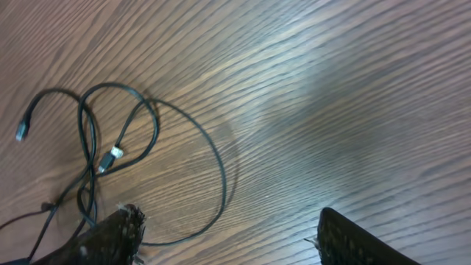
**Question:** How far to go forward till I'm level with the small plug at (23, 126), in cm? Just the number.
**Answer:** 22.8

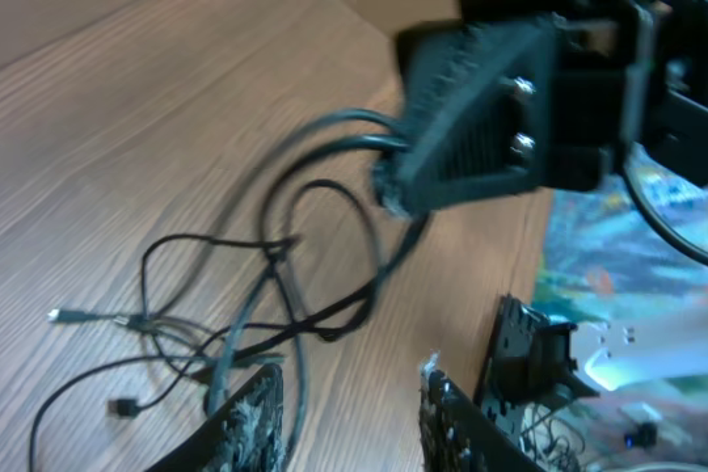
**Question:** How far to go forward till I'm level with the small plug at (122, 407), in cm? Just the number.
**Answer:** 23.0

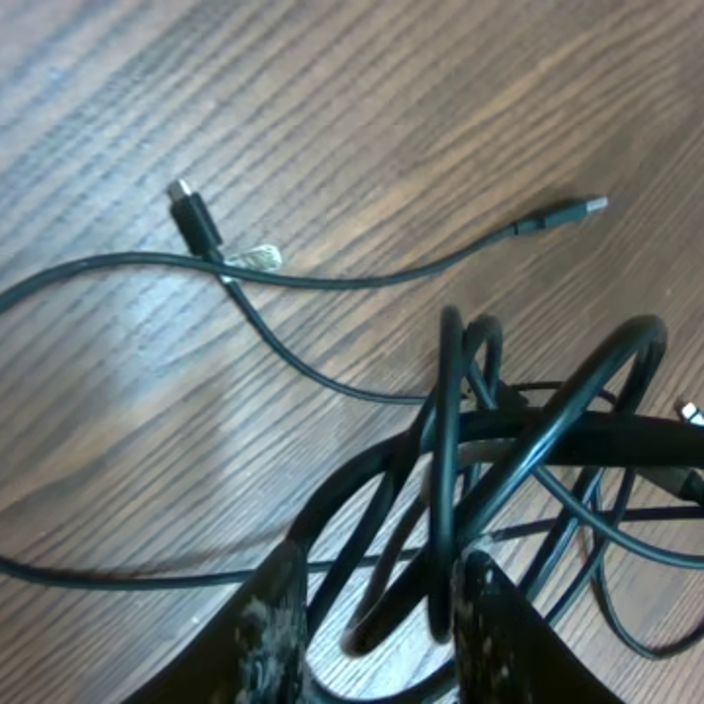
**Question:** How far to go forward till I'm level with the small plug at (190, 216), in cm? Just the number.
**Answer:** 16.6

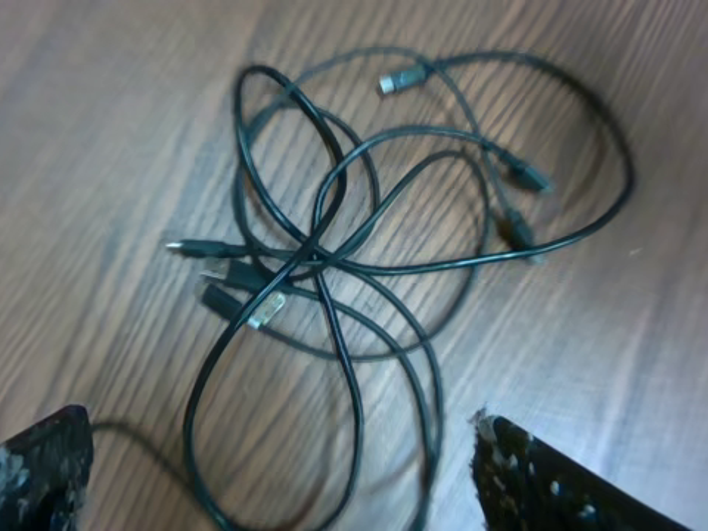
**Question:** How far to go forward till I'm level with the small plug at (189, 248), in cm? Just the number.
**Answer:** 16.5

